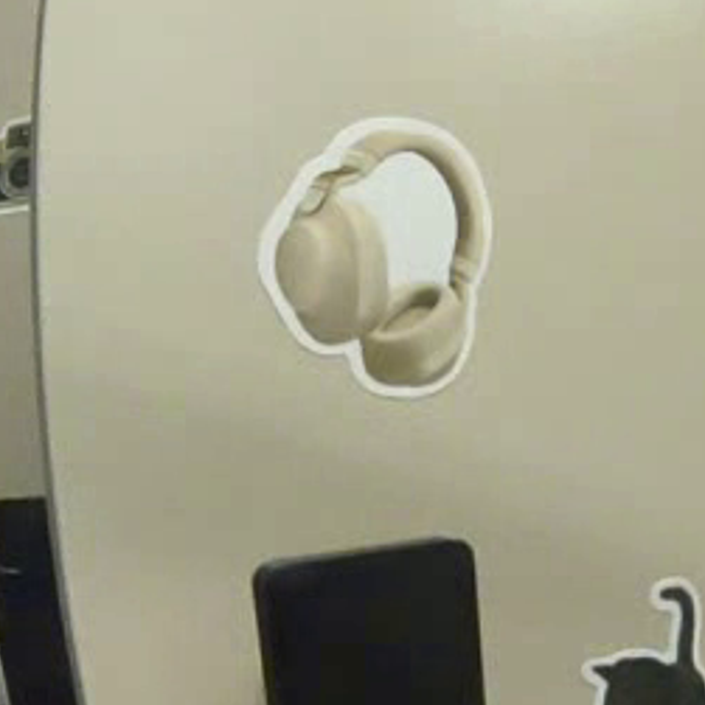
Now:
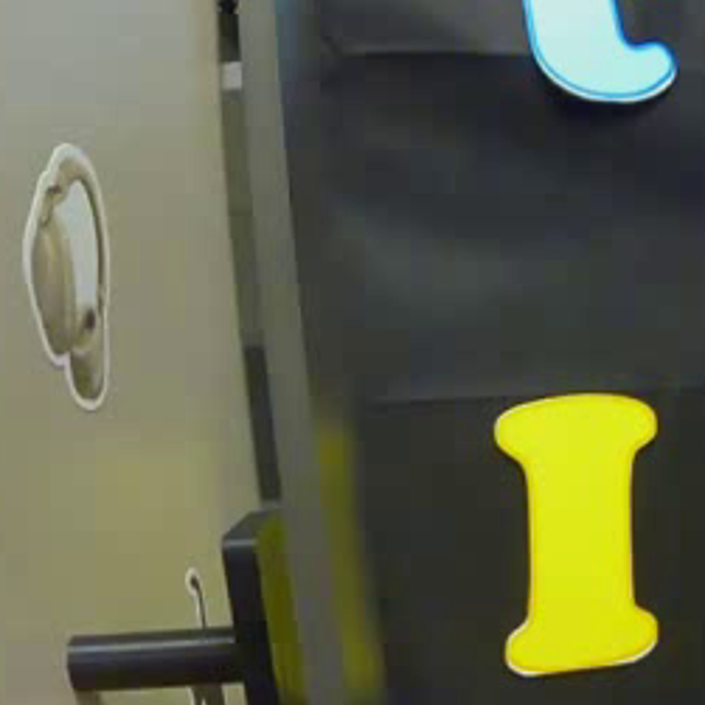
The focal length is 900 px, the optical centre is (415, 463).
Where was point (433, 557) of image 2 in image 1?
out of view
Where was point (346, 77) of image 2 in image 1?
hidden
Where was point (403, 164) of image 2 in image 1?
out of view
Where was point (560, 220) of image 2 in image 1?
out of view
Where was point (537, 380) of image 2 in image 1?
out of view
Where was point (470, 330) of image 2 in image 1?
out of view
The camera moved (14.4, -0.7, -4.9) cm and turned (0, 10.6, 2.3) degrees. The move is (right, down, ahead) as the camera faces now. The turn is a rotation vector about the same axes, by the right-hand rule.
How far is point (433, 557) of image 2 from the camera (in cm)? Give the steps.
Same point in image 1: out of view, so can't triangulate
Estimated depth ≈ 79.2 cm
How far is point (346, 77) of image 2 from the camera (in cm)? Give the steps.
Same point in image 1: hidden, so can't triangulate
Estimated depth ≈ 76.1 cm
